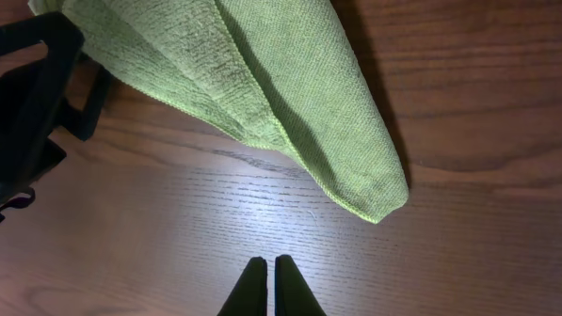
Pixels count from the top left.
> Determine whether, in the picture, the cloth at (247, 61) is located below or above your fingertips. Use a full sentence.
The cloth at (247, 61) appears above the fingertips in the picture.
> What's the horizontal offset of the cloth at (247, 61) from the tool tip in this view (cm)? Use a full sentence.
I need to move sideways to line up with the cloth at (247, 61), and the move is 1.3 cm left.
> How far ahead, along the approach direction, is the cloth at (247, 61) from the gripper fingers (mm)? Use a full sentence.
Along where the gripper points, the separation between its tips and the cloth at (247, 61) is 130 mm.
